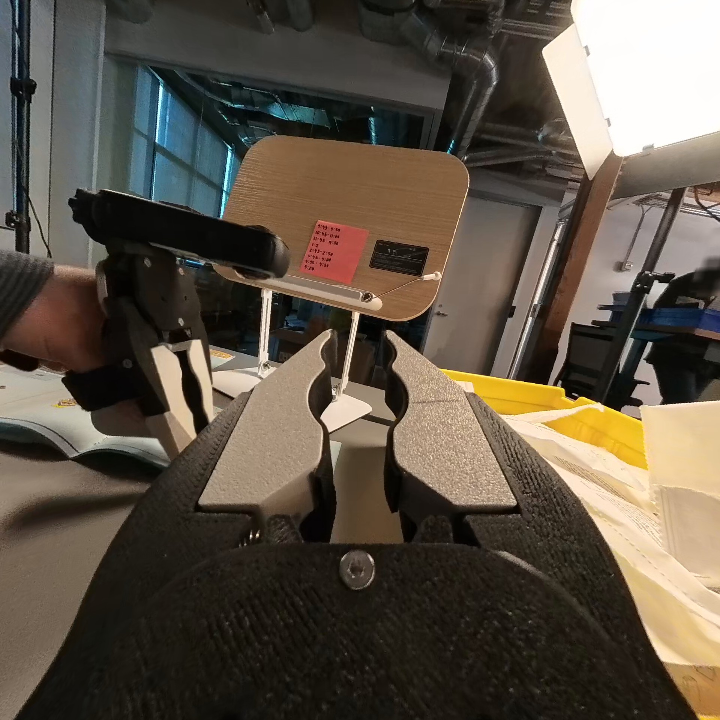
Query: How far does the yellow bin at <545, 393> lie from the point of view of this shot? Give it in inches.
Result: 14.4
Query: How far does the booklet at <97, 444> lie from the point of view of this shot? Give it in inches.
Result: 9.1
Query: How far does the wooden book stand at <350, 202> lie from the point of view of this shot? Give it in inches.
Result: 16.3
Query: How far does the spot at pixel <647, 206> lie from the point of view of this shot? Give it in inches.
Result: 157.3
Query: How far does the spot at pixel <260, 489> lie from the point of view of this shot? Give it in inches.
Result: 2.6
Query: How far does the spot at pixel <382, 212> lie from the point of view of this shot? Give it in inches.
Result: 15.9
